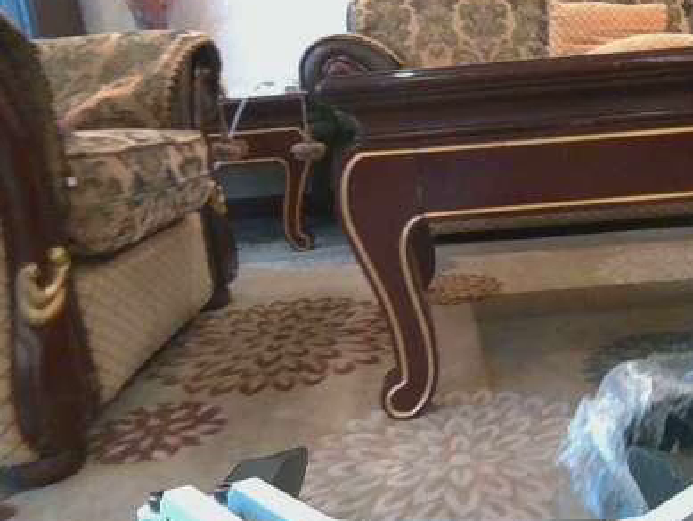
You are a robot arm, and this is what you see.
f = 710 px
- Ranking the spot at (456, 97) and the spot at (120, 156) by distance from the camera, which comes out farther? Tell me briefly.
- That would be the spot at (120, 156).
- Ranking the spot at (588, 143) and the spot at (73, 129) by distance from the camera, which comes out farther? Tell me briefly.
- That would be the spot at (73, 129).
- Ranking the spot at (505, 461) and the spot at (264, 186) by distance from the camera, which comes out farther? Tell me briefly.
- That would be the spot at (264, 186).
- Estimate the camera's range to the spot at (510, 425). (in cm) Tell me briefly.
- Estimated at 100.9 cm.
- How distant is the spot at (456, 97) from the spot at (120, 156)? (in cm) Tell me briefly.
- Somewhere around 55.9 cm.
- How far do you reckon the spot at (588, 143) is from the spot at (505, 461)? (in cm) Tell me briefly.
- It's about 45.2 cm.
